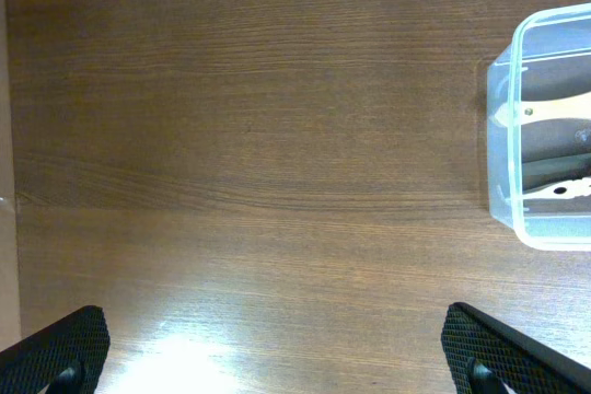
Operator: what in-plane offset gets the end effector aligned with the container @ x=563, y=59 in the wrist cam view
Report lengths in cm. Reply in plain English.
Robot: Approximately 28.2 cm right and 4.3 cm up.
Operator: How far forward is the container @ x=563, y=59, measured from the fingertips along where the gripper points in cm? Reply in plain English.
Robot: Roughly 30.5 cm ahead of the tips.
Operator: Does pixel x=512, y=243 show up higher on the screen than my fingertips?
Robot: Yes.
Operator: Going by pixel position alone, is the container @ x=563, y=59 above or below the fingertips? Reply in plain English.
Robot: The container @ x=563, y=59 appears above the fingertips in the camera image.
